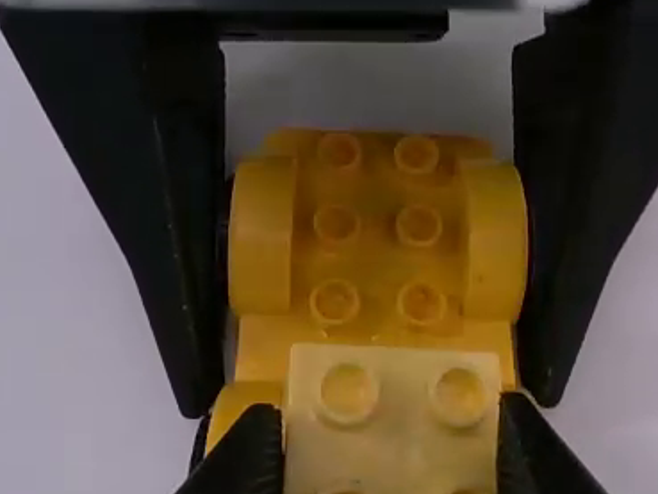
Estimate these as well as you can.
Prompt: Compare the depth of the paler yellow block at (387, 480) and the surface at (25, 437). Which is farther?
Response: The surface at (25, 437).

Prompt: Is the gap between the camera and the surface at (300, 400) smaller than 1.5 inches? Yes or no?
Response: No.

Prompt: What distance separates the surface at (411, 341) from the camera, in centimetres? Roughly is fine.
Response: 12 centimetres.

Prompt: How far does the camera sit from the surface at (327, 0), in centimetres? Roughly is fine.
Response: 6 centimetres.

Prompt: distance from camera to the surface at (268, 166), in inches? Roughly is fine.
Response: 5 inches.

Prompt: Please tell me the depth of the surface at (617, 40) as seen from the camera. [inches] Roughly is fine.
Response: 4 inches.

